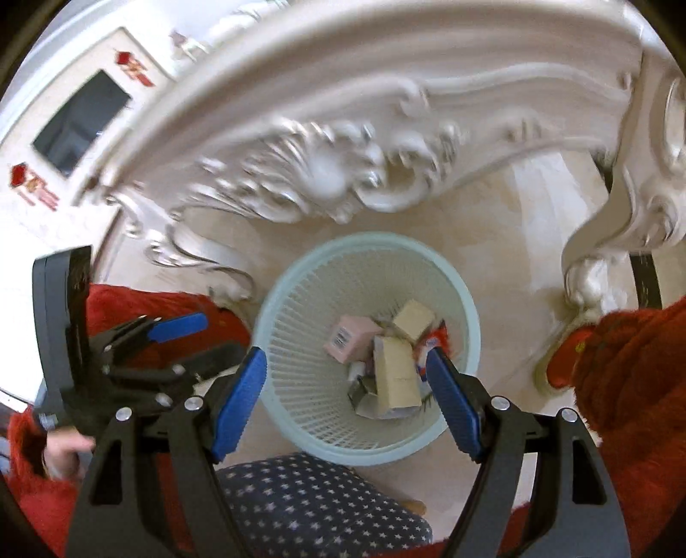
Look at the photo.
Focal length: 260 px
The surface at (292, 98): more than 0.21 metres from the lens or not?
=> Nope.
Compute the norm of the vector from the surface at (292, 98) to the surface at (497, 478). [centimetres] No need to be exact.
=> 21 centimetres.
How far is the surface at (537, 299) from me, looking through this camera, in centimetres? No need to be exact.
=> 40 centimetres.
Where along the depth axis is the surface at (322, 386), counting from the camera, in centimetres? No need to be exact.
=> 37 centimetres.
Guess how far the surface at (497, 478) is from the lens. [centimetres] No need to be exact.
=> 4 centimetres.
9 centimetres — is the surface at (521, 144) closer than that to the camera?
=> Nope.
